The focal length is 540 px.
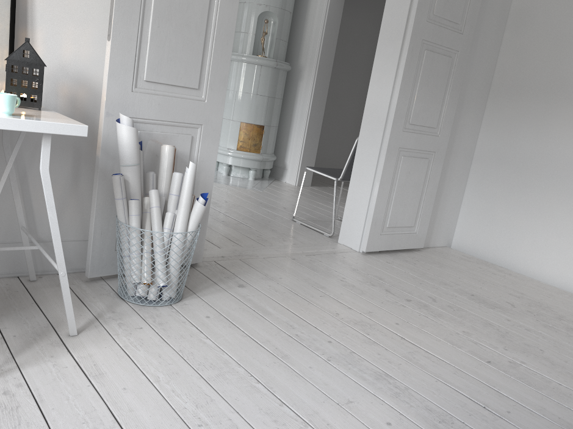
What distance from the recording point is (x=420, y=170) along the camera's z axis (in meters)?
3.92

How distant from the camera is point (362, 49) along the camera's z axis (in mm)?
7447

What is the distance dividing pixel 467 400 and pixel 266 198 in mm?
3415

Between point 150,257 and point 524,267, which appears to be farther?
point 524,267

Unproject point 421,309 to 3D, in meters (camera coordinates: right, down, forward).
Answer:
(0.73, 0.51, 2.91)

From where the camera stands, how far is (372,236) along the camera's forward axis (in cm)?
379

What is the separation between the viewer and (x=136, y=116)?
243 cm

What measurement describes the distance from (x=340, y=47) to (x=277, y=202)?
303 centimetres

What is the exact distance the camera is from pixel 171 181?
2.53m

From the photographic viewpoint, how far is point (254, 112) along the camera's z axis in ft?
19.4

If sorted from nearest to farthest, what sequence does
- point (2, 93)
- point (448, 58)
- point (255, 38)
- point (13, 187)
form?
1. point (2, 93)
2. point (13, 187)
3. point (448, 58)
4. point (255, 38)

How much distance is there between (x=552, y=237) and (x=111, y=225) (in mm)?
3083

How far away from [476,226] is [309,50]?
2871 mm

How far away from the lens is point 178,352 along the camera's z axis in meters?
2.00

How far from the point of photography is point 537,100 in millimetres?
4001

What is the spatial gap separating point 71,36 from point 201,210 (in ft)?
3.01

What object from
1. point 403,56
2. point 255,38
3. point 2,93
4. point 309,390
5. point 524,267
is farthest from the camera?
point 255,38

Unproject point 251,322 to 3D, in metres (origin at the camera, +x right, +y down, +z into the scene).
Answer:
(-0.16, 0.47, 2.37)

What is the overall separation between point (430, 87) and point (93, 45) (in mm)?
2295

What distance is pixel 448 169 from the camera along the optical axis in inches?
167

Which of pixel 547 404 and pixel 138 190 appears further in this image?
pixel 138 190

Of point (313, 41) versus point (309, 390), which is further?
point (313, 41)

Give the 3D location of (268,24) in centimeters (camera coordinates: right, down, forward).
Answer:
(-20, -206, 589)
